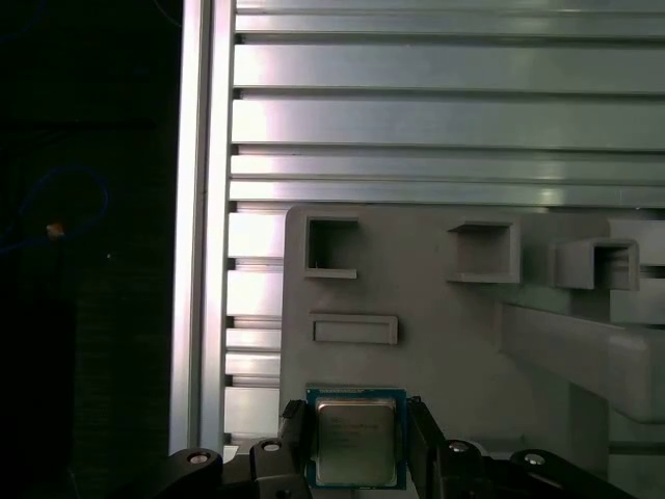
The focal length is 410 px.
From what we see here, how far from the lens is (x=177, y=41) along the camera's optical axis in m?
1.171

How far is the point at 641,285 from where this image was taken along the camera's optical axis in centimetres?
27.8

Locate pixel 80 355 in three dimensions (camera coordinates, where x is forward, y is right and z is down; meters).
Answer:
(1.141, -0.708, 0.282)

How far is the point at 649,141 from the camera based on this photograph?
0.281 metres

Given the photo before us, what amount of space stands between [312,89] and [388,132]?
0.061 m

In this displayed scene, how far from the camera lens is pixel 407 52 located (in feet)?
0.938

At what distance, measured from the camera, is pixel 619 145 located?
0.923ft

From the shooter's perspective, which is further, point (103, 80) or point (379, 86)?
point (103, 80)

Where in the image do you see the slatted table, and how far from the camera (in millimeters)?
(416,115), 285 millimeters

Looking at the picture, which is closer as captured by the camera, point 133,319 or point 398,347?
point 398,347

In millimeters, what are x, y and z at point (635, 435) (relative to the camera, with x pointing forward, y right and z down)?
(276, 206, 123)

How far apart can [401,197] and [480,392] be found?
141 mm

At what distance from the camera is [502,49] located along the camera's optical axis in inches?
11.21

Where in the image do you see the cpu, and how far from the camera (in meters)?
[354, 450], 0.144 meters

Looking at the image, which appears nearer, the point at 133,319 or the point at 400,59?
the point at 400,59

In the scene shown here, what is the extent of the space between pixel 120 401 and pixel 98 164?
0.673m

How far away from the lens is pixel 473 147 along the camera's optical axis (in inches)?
11.12

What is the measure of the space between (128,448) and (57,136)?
903 millimetres

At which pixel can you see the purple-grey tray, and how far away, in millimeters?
[436,343], 272 millimeters

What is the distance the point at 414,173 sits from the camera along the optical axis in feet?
0.931
